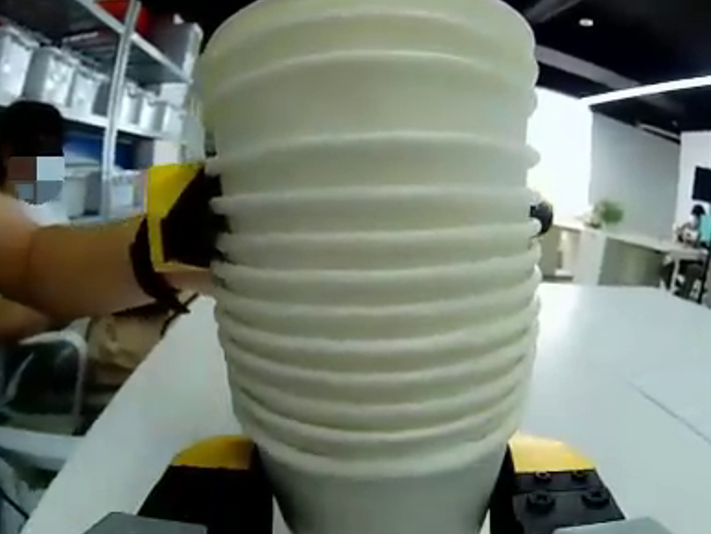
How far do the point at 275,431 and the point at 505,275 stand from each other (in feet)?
0.18

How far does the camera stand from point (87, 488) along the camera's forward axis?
7.26 inches

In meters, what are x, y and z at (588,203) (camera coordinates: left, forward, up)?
(-3.573, 5.189, 0.973)

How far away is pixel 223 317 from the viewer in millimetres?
76

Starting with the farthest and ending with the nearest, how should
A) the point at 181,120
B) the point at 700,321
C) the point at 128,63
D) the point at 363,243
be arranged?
the point at 181,120
the point at 128,63
the point at 700,321
the point at 363,243

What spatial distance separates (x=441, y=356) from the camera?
0.06 metres

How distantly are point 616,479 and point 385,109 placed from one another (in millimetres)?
324

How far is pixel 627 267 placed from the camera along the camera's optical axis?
11.167 ft

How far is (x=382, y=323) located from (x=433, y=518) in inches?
1.88

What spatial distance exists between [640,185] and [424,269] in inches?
274.19

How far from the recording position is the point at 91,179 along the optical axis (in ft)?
5.84

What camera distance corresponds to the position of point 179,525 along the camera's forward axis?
2.62 inches

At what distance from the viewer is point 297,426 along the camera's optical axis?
6.9cm

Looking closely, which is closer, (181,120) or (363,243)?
(363,243)

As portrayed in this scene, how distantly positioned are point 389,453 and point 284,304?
3.3 cm

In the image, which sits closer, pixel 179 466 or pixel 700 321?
pixel 179 466

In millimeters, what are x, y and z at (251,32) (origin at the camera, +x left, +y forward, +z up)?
(20, 60, 43)

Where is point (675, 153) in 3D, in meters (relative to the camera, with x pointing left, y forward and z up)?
(-5.613, 4.958, 1.992)

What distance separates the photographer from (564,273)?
4630 millimetres

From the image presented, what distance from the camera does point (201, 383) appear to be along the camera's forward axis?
1.165 ft

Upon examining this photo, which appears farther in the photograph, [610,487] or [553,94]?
[553,94]

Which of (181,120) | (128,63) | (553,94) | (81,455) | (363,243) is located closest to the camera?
(363,243)

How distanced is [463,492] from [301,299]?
5.4 cm
